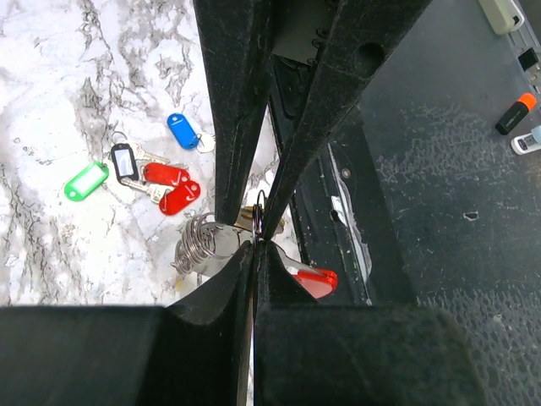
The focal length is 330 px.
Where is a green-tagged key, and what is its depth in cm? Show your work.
Location: (95, 173)
Endpoints: (67, 198), (105, 165)
Size in the image = sqrt((105 - 67)^2 + (198 - 165)^2) = 50 px
Real size ≈ 4.8 cm
Distance from the camera = focal length * real size / size in the image = 330 * 4.8 / 50 = 31.7 cm
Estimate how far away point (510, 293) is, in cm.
43.7
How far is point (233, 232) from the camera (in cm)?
16.5
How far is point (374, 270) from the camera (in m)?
0.390
